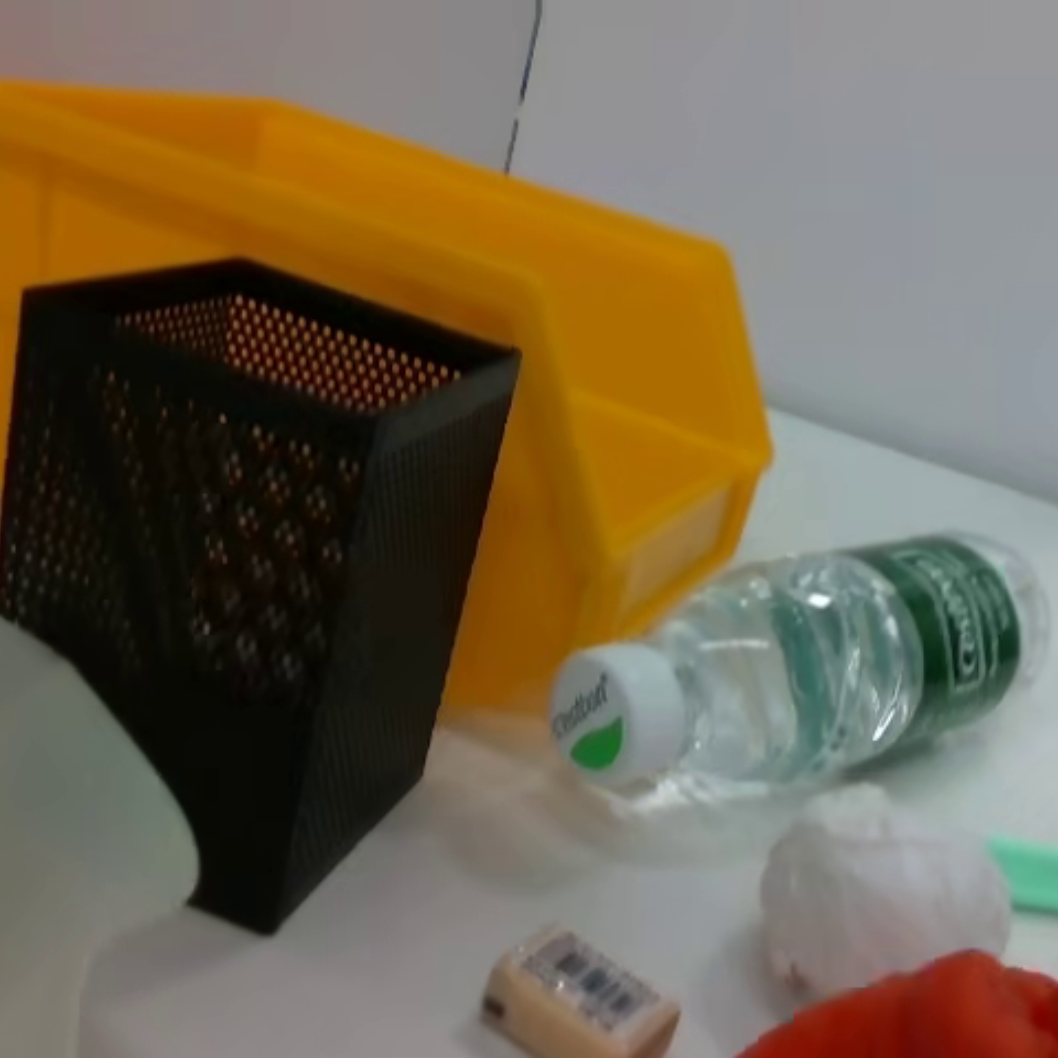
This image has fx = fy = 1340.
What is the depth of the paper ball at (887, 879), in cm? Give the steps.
Real size: about 4.8 cm
Edges: (762, 911), (989, 855)
Size in the image = sqrt((989 - 762)^2 + (911 - 855)^2) = 234 px
Distance from the camera = focal length * real size / size in the image = 1340 * 4.8 / 234 = 27.5 cm
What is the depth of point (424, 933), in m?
0.28
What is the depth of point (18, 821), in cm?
21.3
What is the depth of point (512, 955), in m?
0.26
